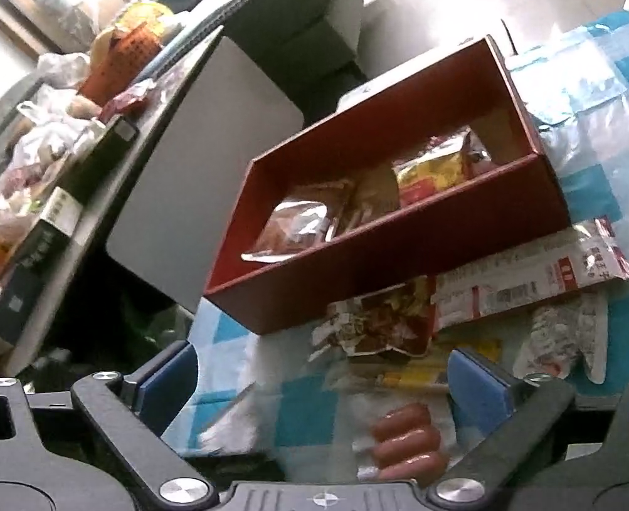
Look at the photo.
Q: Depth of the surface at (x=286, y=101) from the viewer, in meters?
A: Looks like 1.018 m.
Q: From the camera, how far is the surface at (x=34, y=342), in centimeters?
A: The surface at (x=34, y=342) sits about 46.4 cm away.
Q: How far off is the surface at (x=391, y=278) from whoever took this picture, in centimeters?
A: 33.6 cm or so.
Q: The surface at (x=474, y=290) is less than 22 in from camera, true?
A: Yes
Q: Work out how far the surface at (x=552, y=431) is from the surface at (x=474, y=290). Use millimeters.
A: Just about 215 mm.
